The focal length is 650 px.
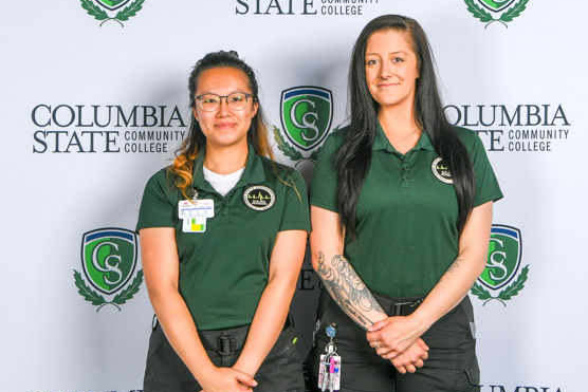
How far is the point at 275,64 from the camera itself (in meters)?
2.25

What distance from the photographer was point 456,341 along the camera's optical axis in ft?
5.73

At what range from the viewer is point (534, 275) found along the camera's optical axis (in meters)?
2.28

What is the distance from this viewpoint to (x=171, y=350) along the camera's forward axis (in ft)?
5.58

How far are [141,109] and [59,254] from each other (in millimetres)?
564

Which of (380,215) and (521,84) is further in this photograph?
(521,84)

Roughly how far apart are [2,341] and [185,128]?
0.94 m

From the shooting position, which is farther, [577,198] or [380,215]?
[577,198]

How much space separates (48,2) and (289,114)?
888mm

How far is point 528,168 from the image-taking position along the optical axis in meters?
2.26

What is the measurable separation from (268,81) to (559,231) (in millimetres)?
1135

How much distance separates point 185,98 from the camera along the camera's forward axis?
2.25 m

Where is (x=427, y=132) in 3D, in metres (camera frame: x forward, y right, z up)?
(1.81, 0.37, 0.18)

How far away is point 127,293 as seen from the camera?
2.28 meters

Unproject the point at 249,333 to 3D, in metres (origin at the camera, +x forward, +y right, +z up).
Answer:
(1.66, -0.11, -0.35)

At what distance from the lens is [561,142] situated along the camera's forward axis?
2246 millimetres

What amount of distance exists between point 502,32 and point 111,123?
4.54ft

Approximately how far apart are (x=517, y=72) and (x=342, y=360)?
3.88ft

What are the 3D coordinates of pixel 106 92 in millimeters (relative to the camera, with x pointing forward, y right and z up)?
(2211, -638, 353)

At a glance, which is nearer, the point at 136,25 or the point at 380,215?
the point at 380,215

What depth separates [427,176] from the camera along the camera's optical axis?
1745 millimetres
